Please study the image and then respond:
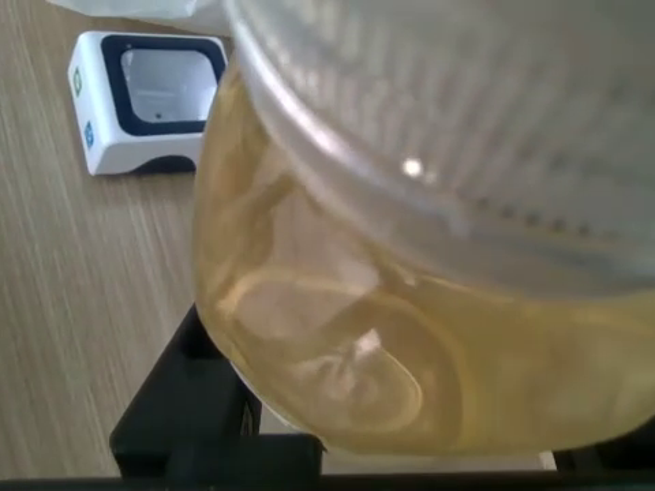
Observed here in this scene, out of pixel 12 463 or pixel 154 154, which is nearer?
pixel 12 463

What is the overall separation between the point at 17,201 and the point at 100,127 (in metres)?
0.077

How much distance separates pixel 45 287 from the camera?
1.020ft

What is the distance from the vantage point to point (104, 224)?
345mm

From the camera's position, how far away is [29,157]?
1.092ft

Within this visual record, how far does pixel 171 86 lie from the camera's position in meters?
0.344

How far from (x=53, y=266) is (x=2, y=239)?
35 mm

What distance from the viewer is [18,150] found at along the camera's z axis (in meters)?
0.330

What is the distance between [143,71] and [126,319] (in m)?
0.185

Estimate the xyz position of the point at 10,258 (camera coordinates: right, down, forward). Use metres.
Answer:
(-0.211, 0.009, 0.305)

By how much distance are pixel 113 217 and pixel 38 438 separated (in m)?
0.157

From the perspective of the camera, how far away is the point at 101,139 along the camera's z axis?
31.8 centimetres

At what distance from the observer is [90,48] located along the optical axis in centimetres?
32.7

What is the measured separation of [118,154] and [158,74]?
7.0cm

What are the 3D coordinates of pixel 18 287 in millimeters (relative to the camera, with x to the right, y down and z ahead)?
(-204, 28, 303)

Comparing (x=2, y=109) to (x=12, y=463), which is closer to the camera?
(x=12, y=463)

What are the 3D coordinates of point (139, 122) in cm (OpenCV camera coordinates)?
(-13.3, -8.8, 32.3)

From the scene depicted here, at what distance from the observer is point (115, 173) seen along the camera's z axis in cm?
36.1

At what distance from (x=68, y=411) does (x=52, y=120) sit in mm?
215

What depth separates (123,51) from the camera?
335 millimetres

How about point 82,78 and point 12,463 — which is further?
point 82,78
